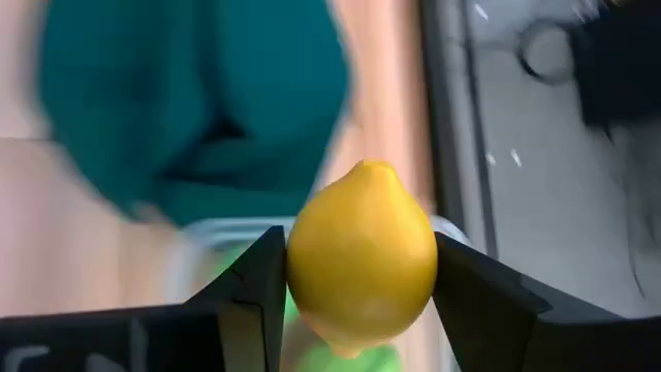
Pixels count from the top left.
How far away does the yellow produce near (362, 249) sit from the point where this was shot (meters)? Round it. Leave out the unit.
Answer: 0.08
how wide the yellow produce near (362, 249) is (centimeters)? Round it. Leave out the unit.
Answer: 4
